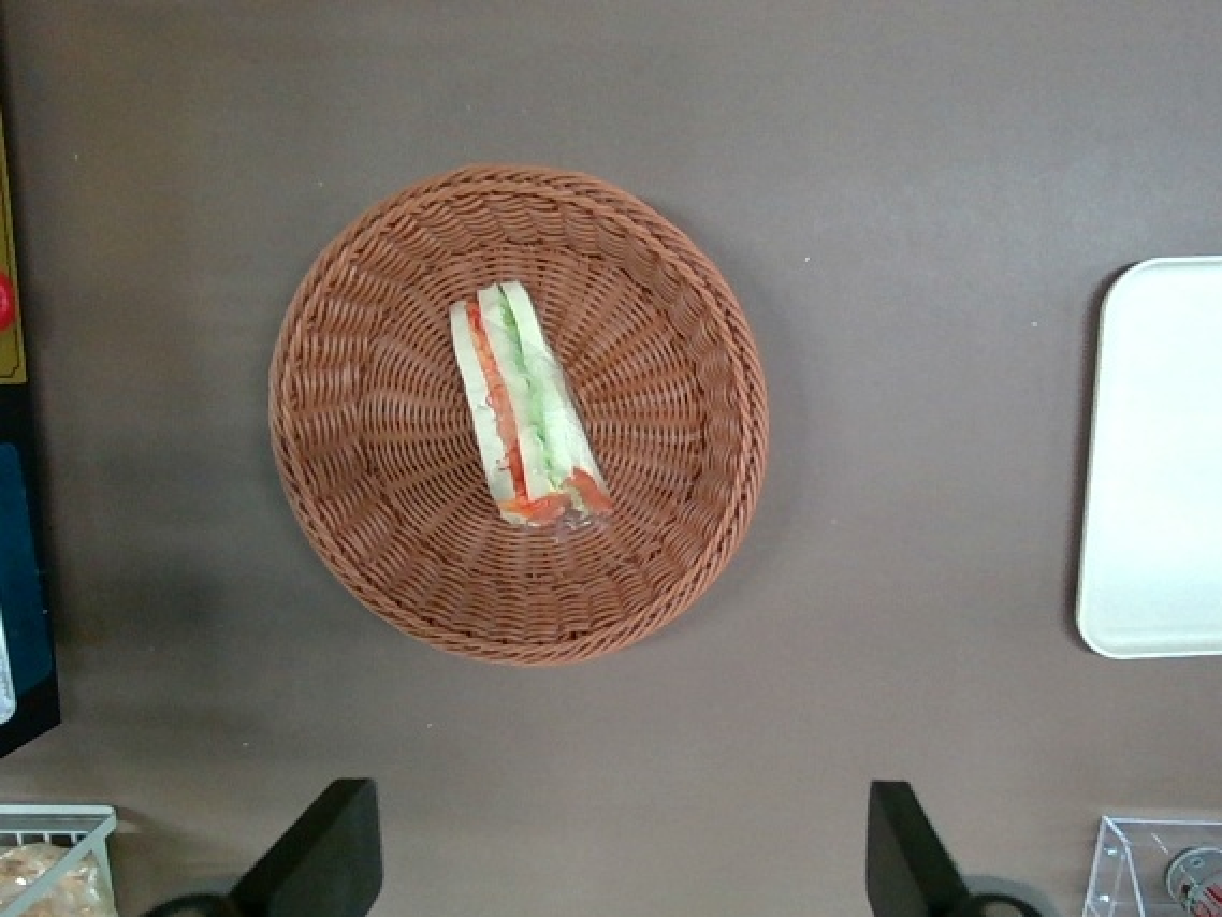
Relative to the camera, the round reddish-brown basket sits at a depth of 53.6 cm.
The estimated width of the round reddish-brown basket is 29.0 cm.
